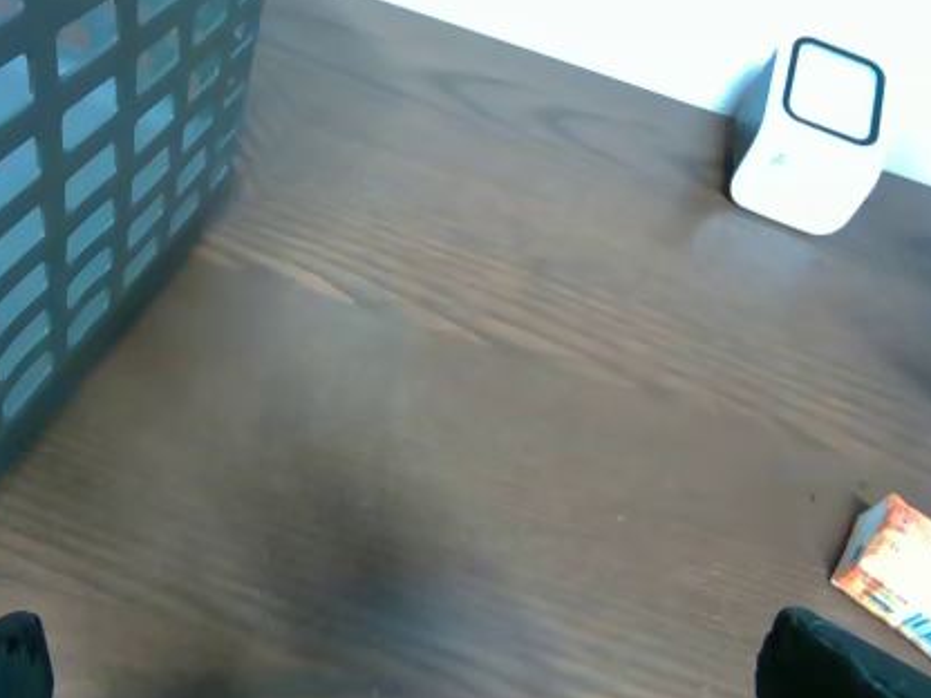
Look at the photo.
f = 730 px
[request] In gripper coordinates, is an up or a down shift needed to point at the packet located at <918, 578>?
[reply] Down
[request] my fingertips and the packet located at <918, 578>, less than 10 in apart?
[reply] Nope
